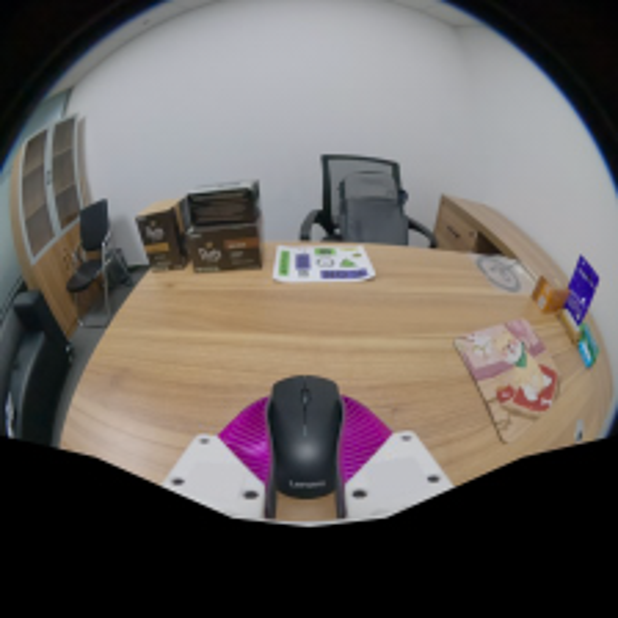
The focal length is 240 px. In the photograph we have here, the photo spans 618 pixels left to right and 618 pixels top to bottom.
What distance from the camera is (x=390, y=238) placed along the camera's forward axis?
3.385 ft

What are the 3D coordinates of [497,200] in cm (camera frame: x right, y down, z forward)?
(127.7, -73.0, 111.3)

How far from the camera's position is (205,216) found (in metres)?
0.402

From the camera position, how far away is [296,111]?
3.595ft

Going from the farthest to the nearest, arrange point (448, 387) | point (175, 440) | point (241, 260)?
point (241, 260) > point (448, 387) > point (175, 440)

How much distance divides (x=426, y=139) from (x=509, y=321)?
1.417 metres

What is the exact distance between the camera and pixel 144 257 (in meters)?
1.718

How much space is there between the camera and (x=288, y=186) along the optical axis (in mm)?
1435

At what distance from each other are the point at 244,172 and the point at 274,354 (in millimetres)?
1457

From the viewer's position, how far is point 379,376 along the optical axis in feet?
0.980

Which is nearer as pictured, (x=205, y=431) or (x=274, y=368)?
(x=205, y=431)

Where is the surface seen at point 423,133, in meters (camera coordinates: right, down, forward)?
(0.745, -1.137, 1.123)

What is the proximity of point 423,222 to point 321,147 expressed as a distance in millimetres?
883

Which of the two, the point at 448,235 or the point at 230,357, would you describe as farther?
the point at 448,235

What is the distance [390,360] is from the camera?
12.52 inches

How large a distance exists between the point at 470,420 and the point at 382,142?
156.1 centimetres

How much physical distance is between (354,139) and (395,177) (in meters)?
0.433

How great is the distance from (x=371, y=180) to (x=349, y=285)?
0.834 metres

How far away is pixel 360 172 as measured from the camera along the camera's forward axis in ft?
3.304

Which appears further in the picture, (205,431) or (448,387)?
(448,387)

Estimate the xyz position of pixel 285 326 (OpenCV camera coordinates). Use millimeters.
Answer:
(-36, 29, 363)

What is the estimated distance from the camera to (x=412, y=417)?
25.1cm

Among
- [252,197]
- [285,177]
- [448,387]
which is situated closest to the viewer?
[448,387]
